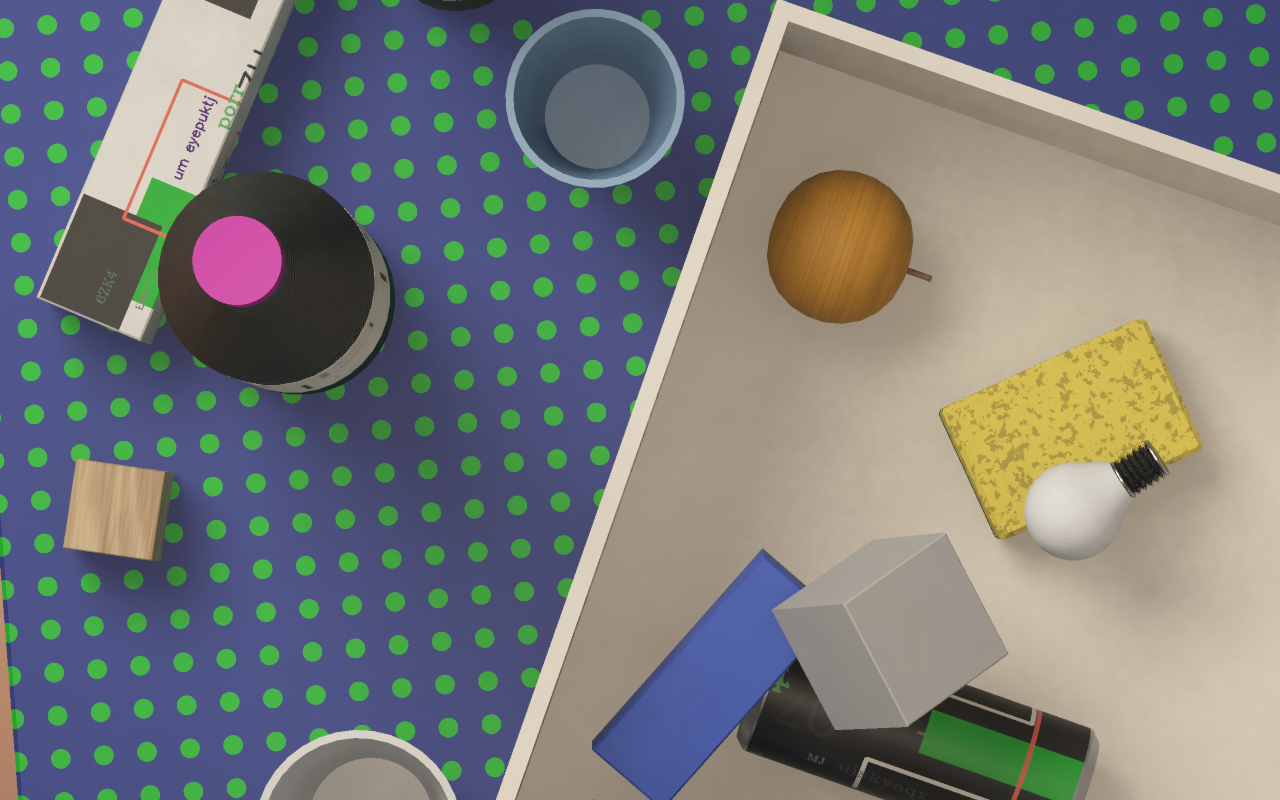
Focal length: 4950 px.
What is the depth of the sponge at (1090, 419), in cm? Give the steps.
Physical size ≈ 8.9 cm
Opposite edges: (967, 476), (1174, 382)
Size in pixels = √((1174 - 967)² + (476 - 382)²) = 227 px
Distance = focal length × physical size / size in pixels = 4950 × 8.9 / 227 = 194.1 cm
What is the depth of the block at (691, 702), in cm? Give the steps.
Physical size ≈ 10.1 cm
Opposite edges: (625, 777), (799, 580)
Size in pixels = √((799 - 625)² + (777 - 580)²) = 263 px
Distance = focal length × physical size / size in pixels = 4950 × 10.1 / 263 = 190.1 cm
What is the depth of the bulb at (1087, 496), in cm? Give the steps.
Physical size ≈ 5.5 cm
Opposite edges: (1039, 545), (1139, 445)
Size in pixels = √((1139 - 1039)² + (545 - 445)²) = 141 px
Distance = focal length × physical size / size in pixels = 4950 × 5.5 / 141 = 193.1 cm
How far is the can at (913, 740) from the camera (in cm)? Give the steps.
Physical size ≈ 13.5 cm
Opposite edges: (747, 715), (1094, 768)
Size in pixels = √((1094 - 747)² + (768 - 715)²) = 351 px
Distance = focal length × physical size / size in pixels = 4950 × 13.5 / 351 = 190.4 cm
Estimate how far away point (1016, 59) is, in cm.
196.5
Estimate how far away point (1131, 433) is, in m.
1.931
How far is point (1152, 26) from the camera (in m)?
1.965
